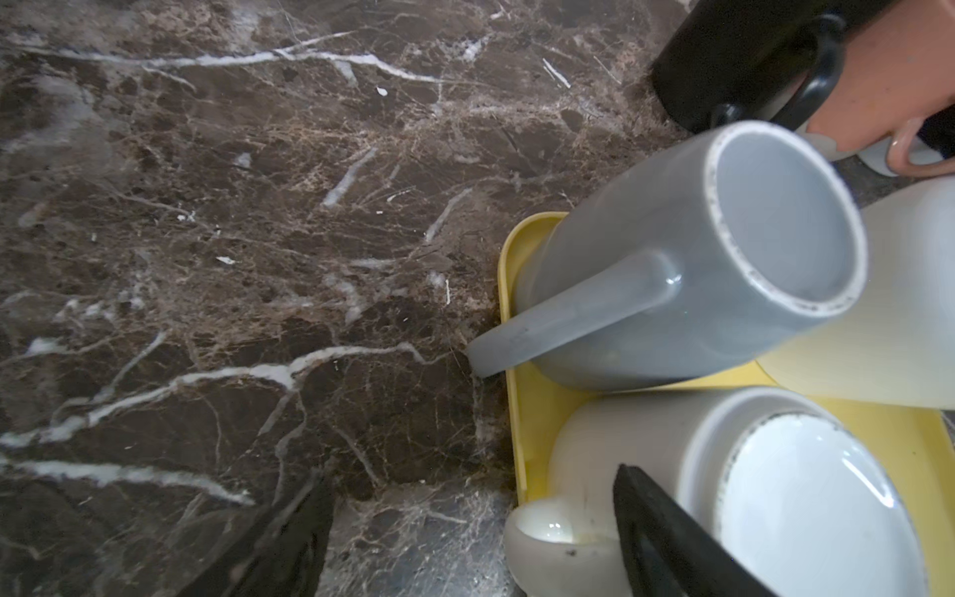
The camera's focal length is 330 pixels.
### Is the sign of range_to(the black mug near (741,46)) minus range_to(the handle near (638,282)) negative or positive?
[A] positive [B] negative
A

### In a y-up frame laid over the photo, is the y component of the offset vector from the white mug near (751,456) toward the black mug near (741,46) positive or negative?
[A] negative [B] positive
B

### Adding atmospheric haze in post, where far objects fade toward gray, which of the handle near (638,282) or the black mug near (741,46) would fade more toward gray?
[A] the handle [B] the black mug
B

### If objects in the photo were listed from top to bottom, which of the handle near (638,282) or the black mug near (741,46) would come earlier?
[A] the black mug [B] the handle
A

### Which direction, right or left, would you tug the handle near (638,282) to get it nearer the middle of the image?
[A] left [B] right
A

